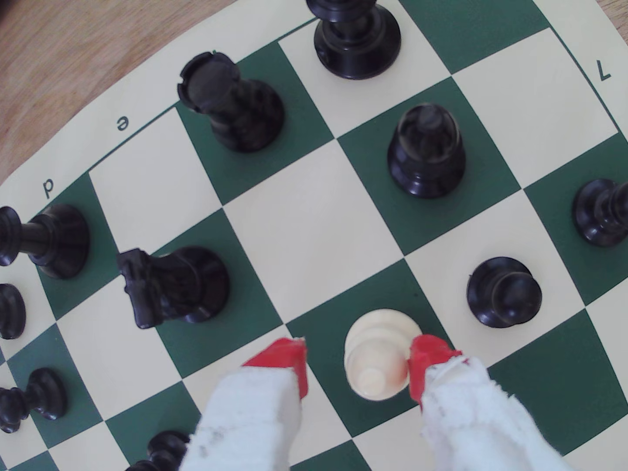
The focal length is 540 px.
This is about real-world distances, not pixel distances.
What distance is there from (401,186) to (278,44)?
2.22 inches

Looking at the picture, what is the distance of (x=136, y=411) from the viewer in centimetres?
15.2

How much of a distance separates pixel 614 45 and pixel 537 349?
0.095m

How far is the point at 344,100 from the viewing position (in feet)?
0.477

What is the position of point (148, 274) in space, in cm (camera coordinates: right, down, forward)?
(-3.8, 0.9, 11.8)

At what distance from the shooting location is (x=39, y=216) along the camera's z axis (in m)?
0.147

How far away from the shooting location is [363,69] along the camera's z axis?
14.1 centimetres

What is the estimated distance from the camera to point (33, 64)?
0.556 feet

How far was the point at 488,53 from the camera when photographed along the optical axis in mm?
139

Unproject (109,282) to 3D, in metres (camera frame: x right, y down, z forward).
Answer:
(-0.064, 0.014, 0.156)

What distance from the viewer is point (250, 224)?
0.486 feet

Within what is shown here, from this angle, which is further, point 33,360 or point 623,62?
point 33,360

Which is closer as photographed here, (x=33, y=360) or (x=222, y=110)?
(x=222, y=110)

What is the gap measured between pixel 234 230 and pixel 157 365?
48 mm

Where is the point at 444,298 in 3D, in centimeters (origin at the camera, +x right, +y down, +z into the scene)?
(3.4, 1.7, 13.8)

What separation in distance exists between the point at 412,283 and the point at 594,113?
72 millimetres

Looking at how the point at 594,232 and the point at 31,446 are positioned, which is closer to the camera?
the point at 594,232

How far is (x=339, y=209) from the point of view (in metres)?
0.144

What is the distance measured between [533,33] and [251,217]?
0.098 metres

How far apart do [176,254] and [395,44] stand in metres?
0.083

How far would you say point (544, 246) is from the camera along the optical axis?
0.133 meters
